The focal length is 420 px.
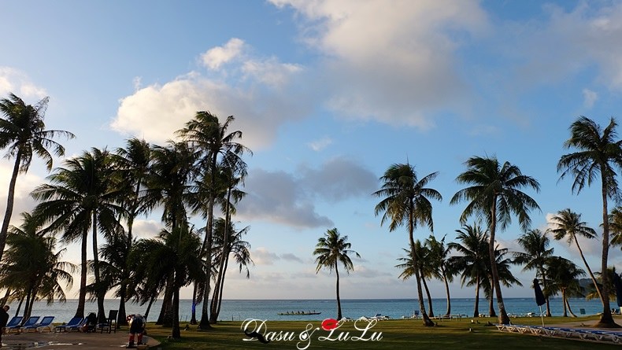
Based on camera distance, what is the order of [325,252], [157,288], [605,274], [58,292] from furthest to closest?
[325,252] → [58,292] → [605,274] → [157,288]

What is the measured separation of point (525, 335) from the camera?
22516mm

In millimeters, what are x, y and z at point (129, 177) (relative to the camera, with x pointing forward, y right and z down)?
(34156, -14734, 192)

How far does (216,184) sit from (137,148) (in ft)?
27.3

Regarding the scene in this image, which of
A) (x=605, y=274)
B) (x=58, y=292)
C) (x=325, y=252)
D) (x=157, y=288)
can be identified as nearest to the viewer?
(x=157, y=288)

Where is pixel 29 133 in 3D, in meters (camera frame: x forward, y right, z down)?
(25.73, -17.22, -2.55)

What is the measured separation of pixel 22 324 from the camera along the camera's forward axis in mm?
26328

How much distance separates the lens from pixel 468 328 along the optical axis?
27.6 meters

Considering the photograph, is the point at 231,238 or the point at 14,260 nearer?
the point at 14,260

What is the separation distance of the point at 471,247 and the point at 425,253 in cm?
543

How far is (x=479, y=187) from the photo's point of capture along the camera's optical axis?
1211 inches

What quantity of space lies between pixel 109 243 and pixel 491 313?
1598 inches

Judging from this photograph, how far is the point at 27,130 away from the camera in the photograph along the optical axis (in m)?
25.6

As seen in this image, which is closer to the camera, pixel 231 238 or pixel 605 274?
pixel 605 274

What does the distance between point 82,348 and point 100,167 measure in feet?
68.7

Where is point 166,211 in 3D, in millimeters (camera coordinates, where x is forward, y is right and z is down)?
(32156, -11043, 2768)

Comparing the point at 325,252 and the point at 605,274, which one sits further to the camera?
the point at 325,252

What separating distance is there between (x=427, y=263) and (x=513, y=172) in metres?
23.4

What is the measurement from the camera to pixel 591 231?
43.9 m

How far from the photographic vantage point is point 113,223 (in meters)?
32.7

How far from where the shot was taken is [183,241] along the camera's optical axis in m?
22.5

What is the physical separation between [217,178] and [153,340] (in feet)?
44.4

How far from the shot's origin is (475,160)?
31.2 meters
